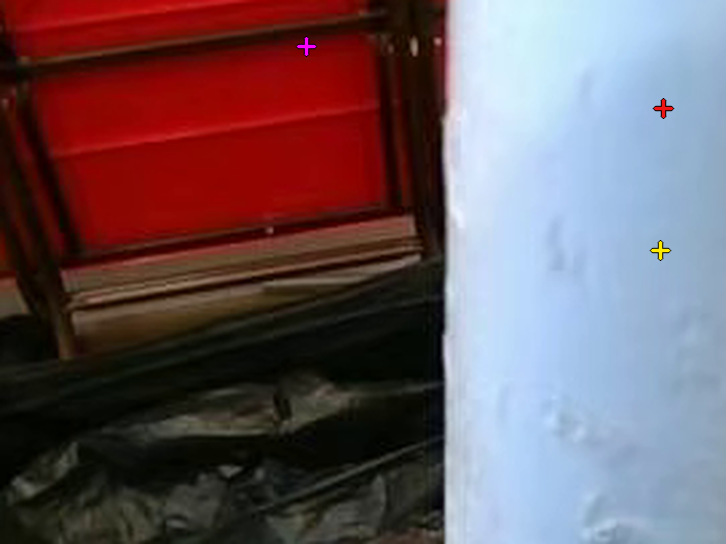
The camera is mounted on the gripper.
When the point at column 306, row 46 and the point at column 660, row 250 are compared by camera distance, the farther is the point at column 306, row 46.
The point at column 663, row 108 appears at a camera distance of 62 mm.
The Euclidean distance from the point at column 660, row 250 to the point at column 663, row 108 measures 9 mm.
